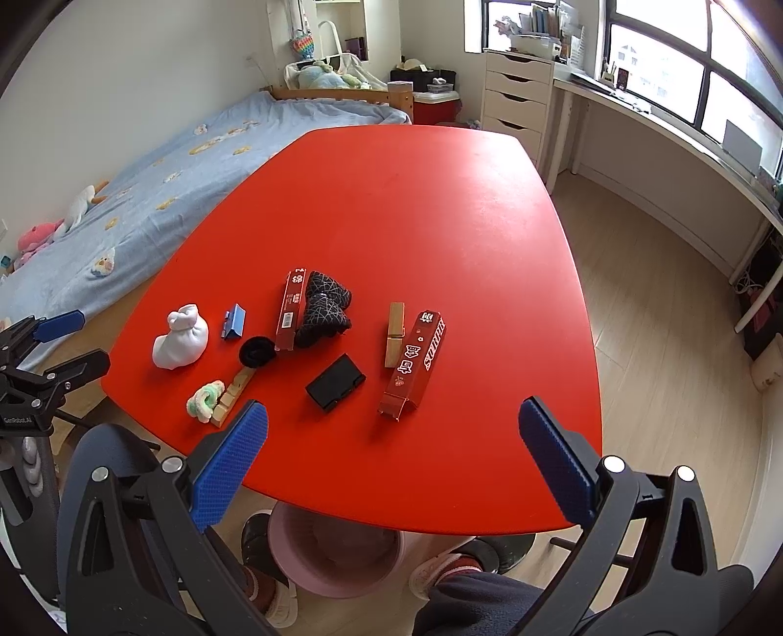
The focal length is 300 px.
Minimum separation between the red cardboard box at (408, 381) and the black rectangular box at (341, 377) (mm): 22
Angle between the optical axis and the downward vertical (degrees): 38
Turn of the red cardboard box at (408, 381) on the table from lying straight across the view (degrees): 69
